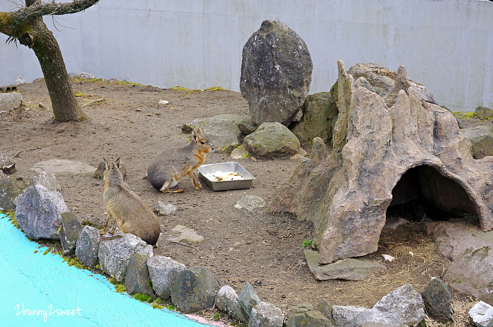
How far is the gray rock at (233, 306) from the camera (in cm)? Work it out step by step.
Edges: (215, 297), (248, 317)
Real span ≈ 32.5 cm
Apparent span = √((248 − 215)² + (317 − 297)²) = 39 px
Focal length ≈ 430 px
Distance = focal length × real span ÷ apparent span = 430 × 32.5 ÷ 39 = 358.3 cm
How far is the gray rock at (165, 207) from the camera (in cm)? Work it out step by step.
Edges: (156, 201), (175, 212)
Real span ≈ 28.9 cm
Apparent span = √((175 − 156)² + (212 − 201)²) = 22 px
Distance = focal length × real span ÷ apparent span = 430 × 28.9 ÷ 22 = 564.9 cm
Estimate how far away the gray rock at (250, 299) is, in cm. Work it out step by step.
Edges: (247, 282), (249, 316)
Real span ≈ 27.4 cm
Apparent span = √((249 − 247)² + (316 − 282)²) = 34 px
Distance = focal length × real span ÷ apparent span = 430 × 27.4 ÷ 34 = 346.5 cm
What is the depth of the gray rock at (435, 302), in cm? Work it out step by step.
Edges: (433, 278), (446, 322)
Real span ≈ 35.9 cm
Apparent span = √((446 − 433)² + (322 − 278)²) = 46 px
Distance = focal length × real span ÷ apparent span = 430 × 35.9 ÷ 46 = 335.6 cm
